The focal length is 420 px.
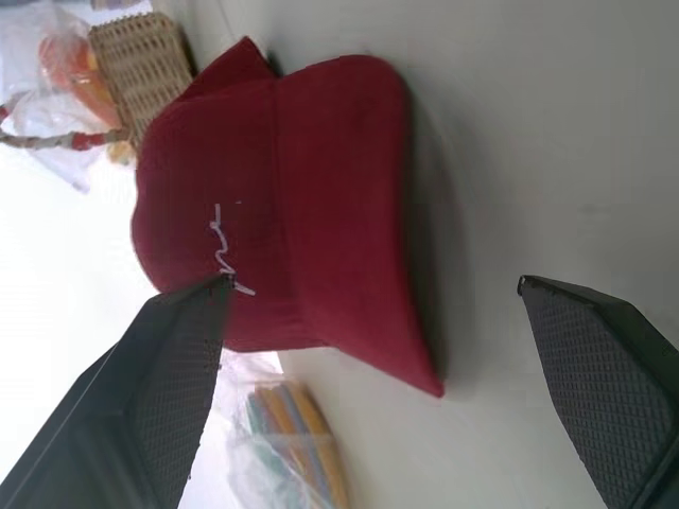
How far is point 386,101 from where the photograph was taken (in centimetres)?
14.5

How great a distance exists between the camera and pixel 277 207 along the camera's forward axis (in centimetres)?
20.3

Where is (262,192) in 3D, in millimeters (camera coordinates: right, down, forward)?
(-38, -32, 206)

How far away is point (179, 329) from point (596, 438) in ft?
0.248

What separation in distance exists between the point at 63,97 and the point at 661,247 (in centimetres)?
61.5

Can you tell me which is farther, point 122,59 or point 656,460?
point 122,59

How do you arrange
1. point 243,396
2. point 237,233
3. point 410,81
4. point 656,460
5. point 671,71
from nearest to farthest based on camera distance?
point 656,460, point 671,71, point 410,81, point 237,233, point 243,396

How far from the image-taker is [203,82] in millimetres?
250

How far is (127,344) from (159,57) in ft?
1.809

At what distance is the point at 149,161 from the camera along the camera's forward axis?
0.231 m

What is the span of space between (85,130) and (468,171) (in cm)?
55.2

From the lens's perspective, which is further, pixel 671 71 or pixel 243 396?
pixel 243 396

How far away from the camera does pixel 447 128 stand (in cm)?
13.9

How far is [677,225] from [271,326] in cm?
19.4

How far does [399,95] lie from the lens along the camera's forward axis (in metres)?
0.143

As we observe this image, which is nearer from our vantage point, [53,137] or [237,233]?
[237,233]

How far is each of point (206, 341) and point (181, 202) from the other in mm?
153

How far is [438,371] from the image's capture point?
19.5 centimetres

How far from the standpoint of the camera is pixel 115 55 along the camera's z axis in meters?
0.494

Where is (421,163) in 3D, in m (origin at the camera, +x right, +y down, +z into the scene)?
(0.031, -0.035, 0.158)

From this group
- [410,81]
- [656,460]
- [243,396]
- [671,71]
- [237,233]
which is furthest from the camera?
[243,396]

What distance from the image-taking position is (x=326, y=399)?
1.508 feet

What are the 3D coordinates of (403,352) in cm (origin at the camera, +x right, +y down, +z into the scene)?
(2.6, 3.9, 17.0)
